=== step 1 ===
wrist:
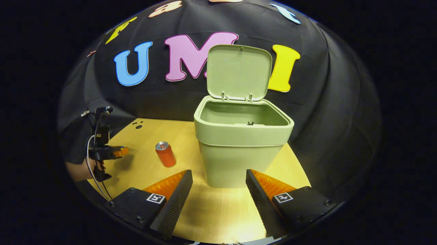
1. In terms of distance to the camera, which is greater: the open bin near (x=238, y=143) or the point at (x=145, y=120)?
The point at (x=145, y=120).
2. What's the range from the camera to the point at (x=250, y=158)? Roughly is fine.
215mm.
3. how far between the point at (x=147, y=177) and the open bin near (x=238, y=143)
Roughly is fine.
408mm.
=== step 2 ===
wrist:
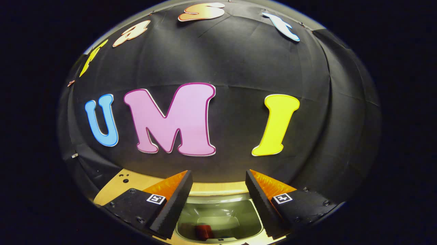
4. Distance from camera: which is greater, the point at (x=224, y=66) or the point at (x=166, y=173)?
The point at (x=166, y=173).
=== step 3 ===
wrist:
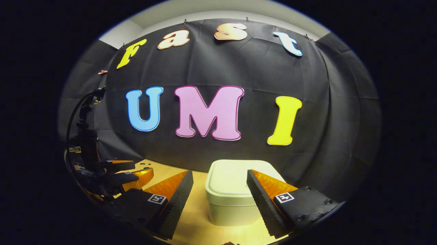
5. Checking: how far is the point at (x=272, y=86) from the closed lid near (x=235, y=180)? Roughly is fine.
489mm.
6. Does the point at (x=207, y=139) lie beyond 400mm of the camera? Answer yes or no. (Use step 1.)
No.
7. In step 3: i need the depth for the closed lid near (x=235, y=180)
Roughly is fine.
248mm.
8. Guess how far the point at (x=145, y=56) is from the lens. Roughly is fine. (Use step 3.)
458mm.
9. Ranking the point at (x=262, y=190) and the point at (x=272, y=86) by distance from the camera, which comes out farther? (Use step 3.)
The point at (x=272, y=86).
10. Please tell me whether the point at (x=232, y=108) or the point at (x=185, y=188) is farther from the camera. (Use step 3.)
The point at (x=232, y=108).
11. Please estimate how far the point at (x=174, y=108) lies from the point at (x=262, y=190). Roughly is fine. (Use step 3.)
571mm.
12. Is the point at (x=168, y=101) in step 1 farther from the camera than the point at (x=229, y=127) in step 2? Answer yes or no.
Yes.
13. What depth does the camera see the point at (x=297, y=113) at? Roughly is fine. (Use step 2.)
359mm.
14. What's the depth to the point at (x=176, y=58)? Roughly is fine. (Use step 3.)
466mm.
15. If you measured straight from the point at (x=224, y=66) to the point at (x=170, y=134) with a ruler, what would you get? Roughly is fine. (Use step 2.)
325mm.
